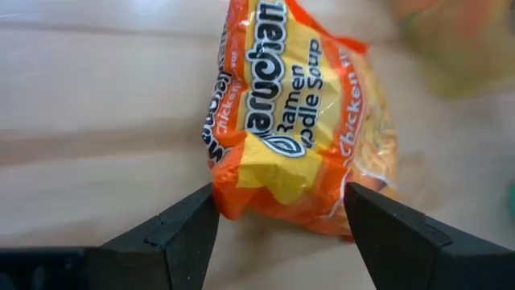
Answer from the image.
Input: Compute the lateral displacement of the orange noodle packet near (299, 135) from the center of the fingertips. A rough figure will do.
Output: right 6 millimetres
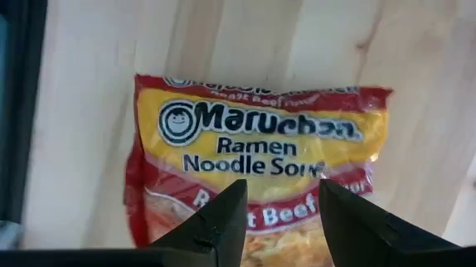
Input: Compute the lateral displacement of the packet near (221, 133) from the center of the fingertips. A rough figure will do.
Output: left 31 millimetres
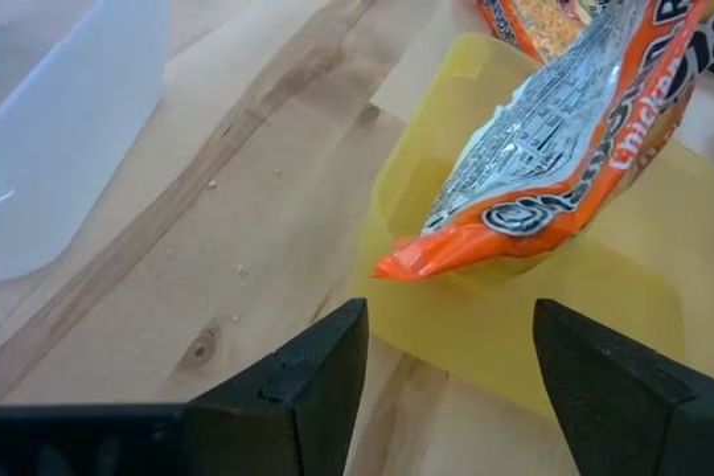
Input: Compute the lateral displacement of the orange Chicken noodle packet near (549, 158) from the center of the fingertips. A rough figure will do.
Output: right 23 millimetres
